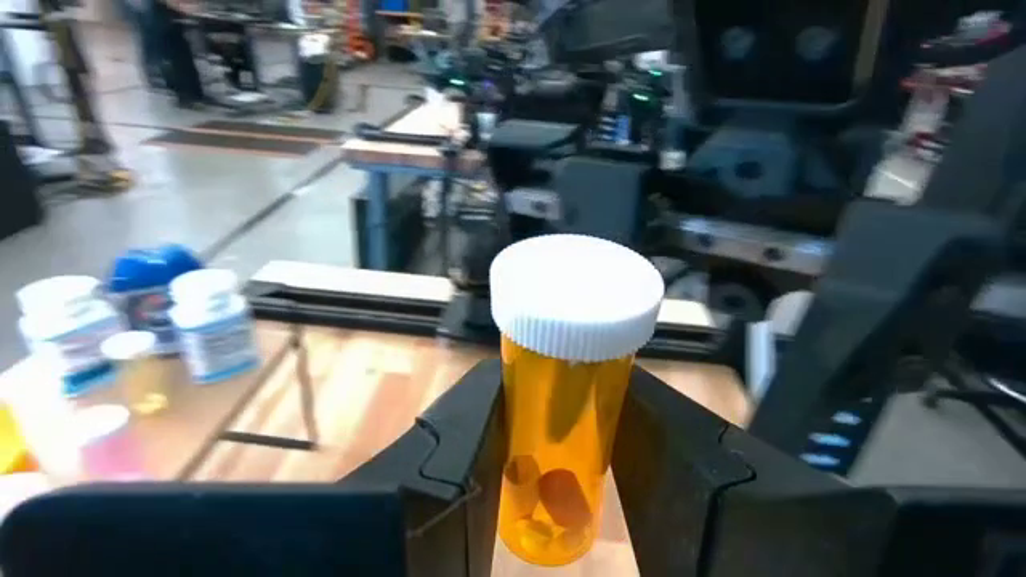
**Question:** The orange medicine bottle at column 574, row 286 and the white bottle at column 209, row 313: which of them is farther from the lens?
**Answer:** I think the white bottle.

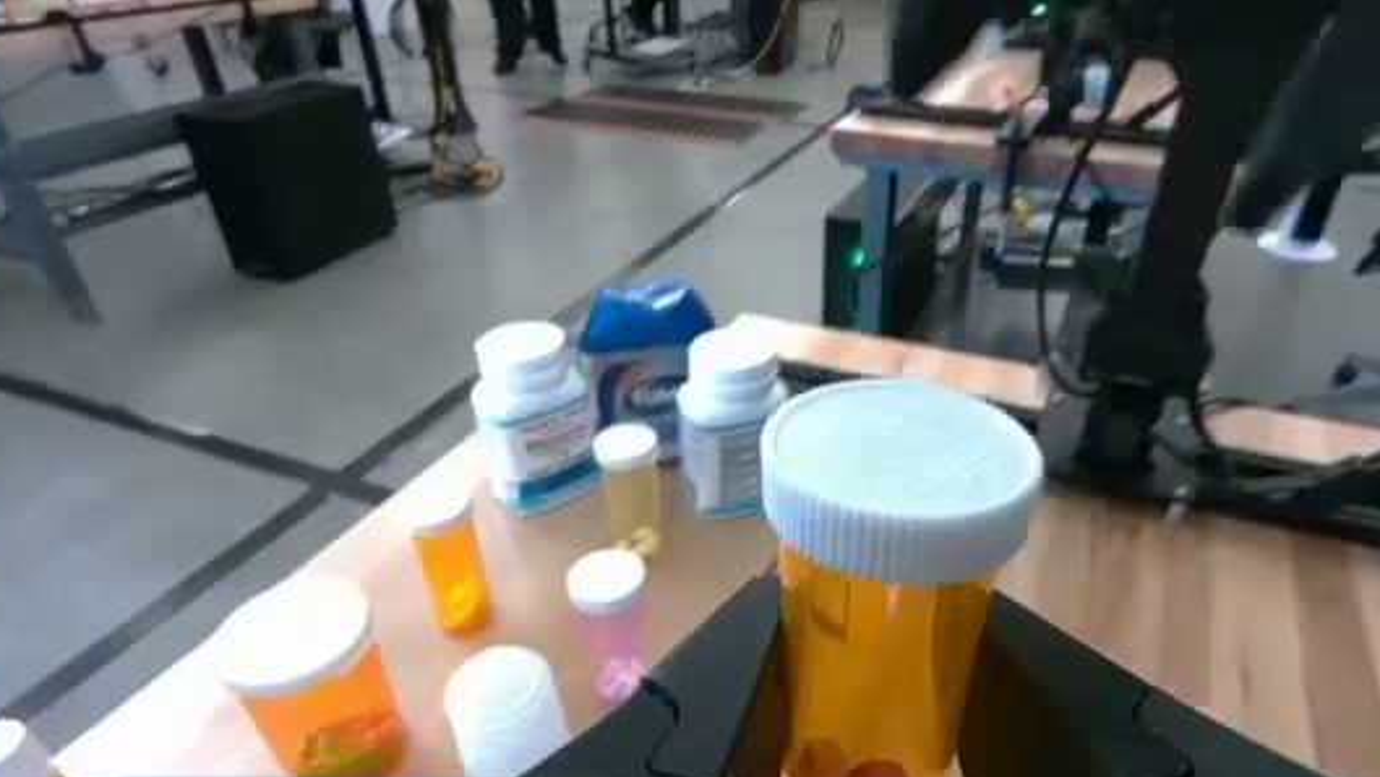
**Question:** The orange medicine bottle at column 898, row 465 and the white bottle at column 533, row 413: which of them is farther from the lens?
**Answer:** I think the white bottle.

